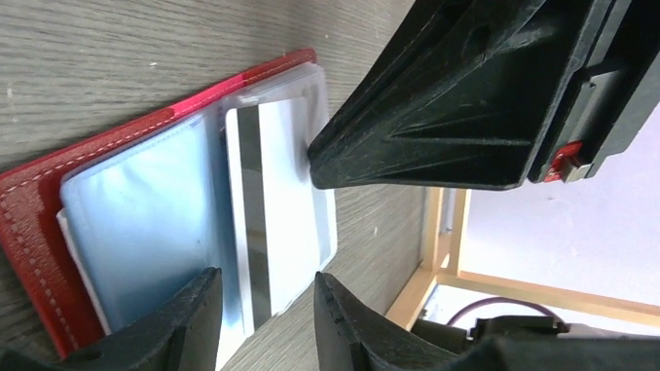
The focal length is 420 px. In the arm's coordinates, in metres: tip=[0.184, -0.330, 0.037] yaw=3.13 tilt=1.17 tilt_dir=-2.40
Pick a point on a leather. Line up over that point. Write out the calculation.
Leather: at (19, 194)
Where the gripper would land: (244, 276)
Error right in the image ≈ -0.070 m
Error up in the image ≈ 0.036 m
Image right, in the arm's axes = (cos(yaw), sin(yaw)) = (cos(3.13), sin(3.13)) = (-1.000, 0.012)
Image up, in the arm's axes = (-sin(yaw), cos(yaw)) = (-0.012, -1.000)
Move = error right × image right + error up × image up = -0.070 × (-1.000, 0.012) + 0.036 × (-0.012, -1.000) = (0.070, -0.037) m
Goal = tip + move = (0.184, -0.330) + (0.070, -0.037) = (0.254, -0.367) m
Length of the move = √(0.070² + (-0.037)²) = 0.079 m
Lined up already (within 0.02 m)? 0.079 ≥ 0.02, so no
